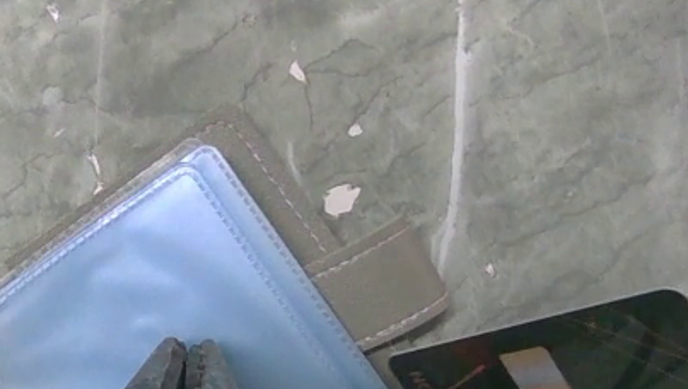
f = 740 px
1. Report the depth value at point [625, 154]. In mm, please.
Roughly 184 millimetres
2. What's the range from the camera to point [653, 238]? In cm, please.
Roughly 18.5 centimetres
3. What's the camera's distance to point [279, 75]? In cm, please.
Roughly 16.1 centimetres
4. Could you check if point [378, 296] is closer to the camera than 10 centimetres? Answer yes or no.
No
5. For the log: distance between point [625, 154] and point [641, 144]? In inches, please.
Roughly 0.2 inches
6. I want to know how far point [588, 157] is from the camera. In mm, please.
Roughly 181 millimetres
